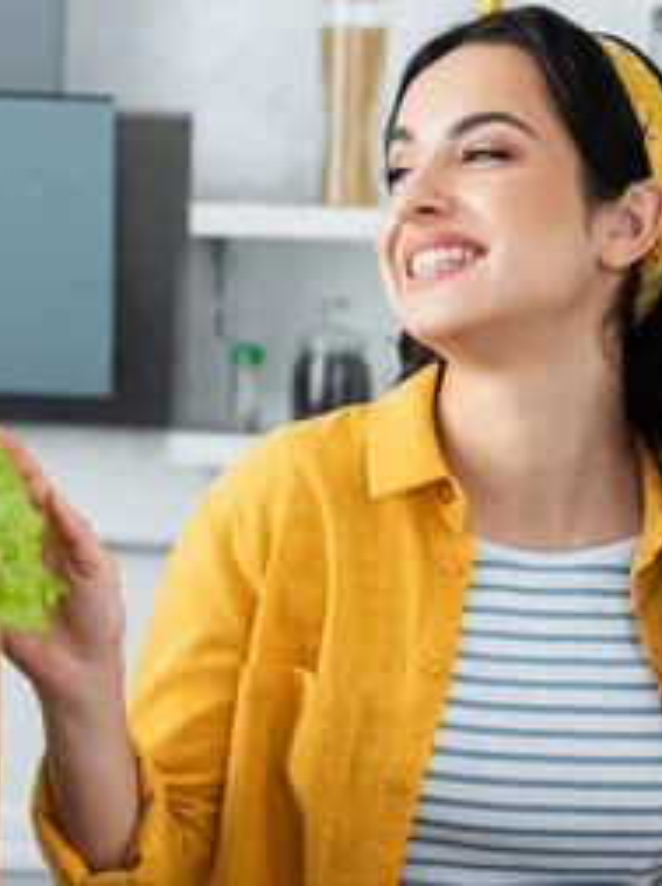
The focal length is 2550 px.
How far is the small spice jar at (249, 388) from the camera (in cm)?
305.1
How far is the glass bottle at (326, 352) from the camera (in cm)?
300.4
